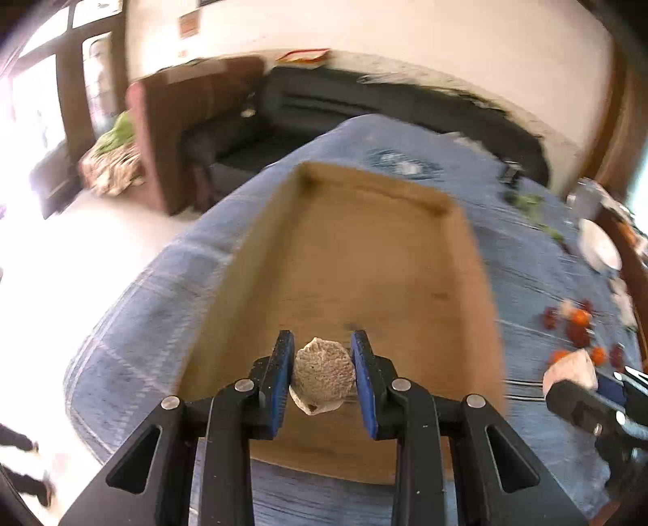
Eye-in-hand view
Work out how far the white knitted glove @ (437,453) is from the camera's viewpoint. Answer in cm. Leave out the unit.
White knitted glove not visible
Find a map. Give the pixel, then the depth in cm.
Not in the image
